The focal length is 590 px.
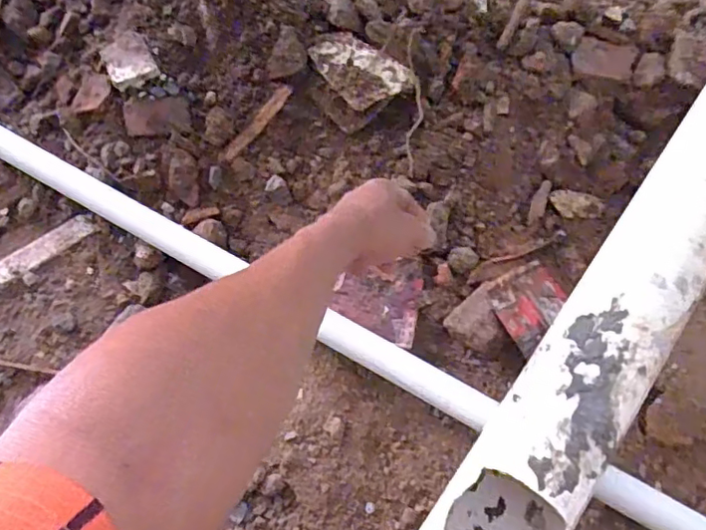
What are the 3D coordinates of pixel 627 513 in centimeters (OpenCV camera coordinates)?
(23.8, 21.6, 53.0)

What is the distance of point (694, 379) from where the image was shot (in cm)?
58.6

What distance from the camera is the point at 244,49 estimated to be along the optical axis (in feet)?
2.078

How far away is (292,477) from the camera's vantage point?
0.524 metres

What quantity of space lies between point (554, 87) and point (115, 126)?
1.577ft

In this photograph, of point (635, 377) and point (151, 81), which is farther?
point (151, 81)

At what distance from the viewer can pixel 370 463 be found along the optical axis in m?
0.539

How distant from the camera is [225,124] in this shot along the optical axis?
63.7cm

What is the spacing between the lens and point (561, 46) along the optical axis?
66.3 centimetres

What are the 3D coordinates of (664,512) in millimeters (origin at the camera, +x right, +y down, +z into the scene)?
(270, 215, 532)

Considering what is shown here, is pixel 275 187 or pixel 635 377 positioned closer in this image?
pixel 635 377

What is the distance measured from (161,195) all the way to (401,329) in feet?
0.967

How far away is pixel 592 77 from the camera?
66.2cm

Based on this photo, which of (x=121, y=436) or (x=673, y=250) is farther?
(x=673, y=250)

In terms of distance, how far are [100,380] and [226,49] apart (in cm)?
52.3

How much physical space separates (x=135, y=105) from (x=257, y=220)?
0.188 meters

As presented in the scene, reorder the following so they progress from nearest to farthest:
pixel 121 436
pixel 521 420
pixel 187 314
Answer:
pixel 121 436, pixel 187 314, pixel 521 420

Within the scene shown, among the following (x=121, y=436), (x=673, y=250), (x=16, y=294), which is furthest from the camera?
(x=16, y=294)

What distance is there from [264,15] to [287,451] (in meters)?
0.453

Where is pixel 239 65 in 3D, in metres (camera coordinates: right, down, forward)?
(-0.125, -0.219, 0.635)

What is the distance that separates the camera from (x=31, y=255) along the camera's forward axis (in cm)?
60.7

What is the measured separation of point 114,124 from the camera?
2.049 feet

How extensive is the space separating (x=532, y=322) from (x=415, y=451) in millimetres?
173
